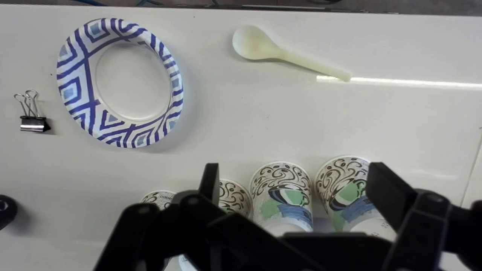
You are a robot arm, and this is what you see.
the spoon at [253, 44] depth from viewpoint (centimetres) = 32
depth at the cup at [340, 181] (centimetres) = 33
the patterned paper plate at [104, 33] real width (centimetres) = 16
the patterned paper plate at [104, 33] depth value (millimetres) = 321
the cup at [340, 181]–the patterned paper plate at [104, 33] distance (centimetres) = 33
